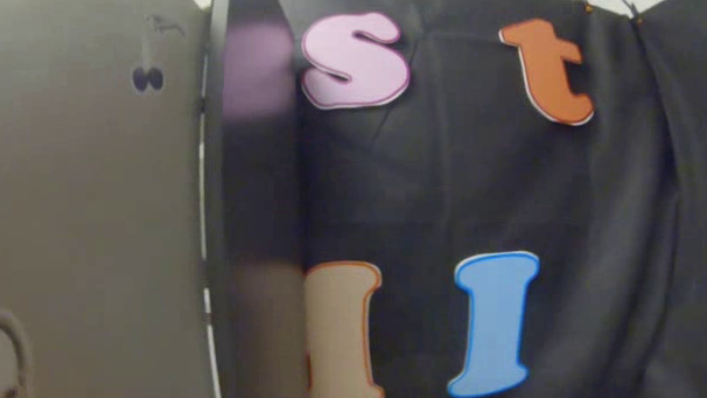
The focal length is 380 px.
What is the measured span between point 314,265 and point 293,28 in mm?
512

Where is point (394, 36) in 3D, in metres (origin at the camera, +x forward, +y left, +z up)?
(0.650, -0.085, 0.352)

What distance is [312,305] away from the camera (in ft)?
1.953

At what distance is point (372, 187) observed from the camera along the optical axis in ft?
2.033

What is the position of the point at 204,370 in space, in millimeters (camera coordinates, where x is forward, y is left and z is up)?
(236, 111, -144)

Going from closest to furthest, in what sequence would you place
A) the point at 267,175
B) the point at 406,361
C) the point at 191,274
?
the point at 191,274
the point at 267,175
the point at 406,361

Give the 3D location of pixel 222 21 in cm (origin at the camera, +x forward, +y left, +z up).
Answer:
(28.7, 10.9, 18.6)

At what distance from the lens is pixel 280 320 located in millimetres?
406

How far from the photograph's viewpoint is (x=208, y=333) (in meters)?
0.251

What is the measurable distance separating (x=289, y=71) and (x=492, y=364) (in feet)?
2.205

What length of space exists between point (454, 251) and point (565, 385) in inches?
16.02

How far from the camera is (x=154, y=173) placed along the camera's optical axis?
21.3 cm

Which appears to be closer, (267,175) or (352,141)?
(267,175)

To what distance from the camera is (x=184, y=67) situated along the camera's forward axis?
0.842 feet

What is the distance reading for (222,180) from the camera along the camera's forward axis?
26.6 centimetres

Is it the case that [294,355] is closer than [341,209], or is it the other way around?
[294,355]

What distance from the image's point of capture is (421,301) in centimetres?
60.1

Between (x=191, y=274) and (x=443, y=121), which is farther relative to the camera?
(x=443, y=121)

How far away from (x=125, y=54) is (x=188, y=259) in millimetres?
166

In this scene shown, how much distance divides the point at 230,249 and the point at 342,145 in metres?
0.393

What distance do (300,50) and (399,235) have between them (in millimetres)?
423

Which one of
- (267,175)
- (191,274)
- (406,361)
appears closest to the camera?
(191,274)

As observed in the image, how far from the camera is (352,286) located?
1.968ft
